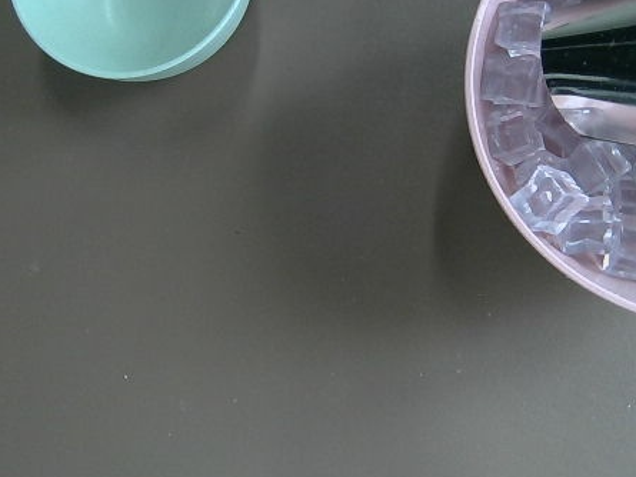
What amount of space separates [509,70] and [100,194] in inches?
9.58

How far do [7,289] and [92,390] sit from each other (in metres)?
0.08

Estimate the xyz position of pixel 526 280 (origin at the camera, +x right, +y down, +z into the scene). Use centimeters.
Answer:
(11.3, 2.3, 35.5)

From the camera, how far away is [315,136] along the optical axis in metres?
0.38

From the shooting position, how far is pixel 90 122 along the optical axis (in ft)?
1.31

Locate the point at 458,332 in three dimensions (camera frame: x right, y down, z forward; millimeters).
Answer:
(76, 51, 359)

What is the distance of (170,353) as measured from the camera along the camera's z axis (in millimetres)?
383

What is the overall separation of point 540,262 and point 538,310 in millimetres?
26

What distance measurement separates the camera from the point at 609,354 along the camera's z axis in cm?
34.6

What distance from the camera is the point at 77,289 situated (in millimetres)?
394

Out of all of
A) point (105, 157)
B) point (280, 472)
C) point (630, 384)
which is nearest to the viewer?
point (630, 384)

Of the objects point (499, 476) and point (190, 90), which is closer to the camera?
point (499, 476)

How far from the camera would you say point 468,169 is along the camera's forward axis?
36.3 centimetres

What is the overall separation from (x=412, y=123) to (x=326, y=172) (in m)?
0.06

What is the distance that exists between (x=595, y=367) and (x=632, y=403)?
25 mm

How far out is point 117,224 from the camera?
1.288ft

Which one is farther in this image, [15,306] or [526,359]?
[15,306]

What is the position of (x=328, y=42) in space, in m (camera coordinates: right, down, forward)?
(0.006, -0.114, 0.379)

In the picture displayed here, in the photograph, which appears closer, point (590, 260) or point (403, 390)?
point (590, 260)

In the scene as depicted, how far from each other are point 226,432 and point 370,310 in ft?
0.34

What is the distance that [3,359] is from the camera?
399mm

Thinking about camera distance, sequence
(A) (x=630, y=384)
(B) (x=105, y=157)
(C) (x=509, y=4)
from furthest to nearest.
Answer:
(B) (x=105, y=157) > (A) (x=630, y=384) > (C) (x=509, y=4)

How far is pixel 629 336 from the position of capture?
1.132ft
